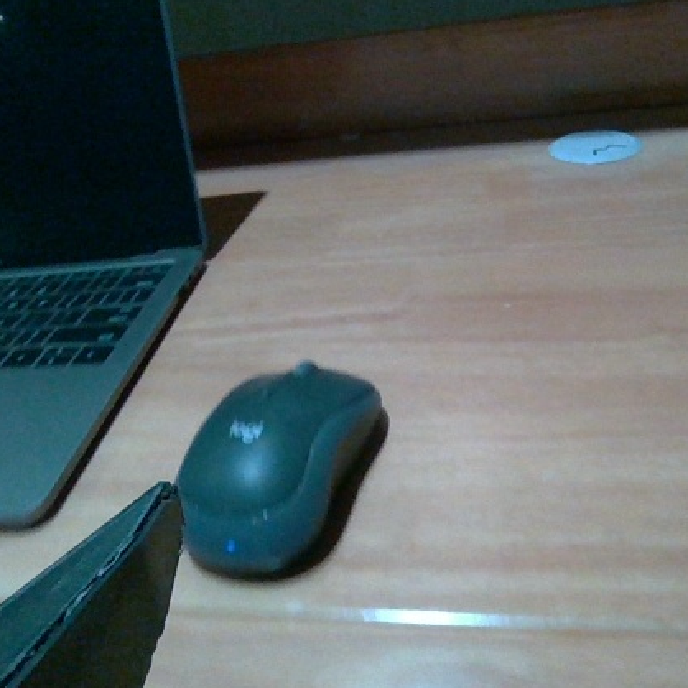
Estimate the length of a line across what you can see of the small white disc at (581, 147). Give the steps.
Physical span ≈ 7.0 cm
Edge pixels: (548, 147), (641, 147)
Span in the image = 641 - 548 = 93 px
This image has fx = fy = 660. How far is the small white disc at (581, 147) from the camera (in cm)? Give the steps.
Distance from the camera = focal length × physical span / span in the image = 660 × 7.0 / 93 = 49.7 cm
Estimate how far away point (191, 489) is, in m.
0.219
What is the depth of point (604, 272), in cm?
36.5
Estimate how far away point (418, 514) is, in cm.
23.8
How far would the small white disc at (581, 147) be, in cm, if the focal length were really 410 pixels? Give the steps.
Distance from the camera = focal length × physical span / span in the image = 410 × 7.0 / 93 = 30.9 cm
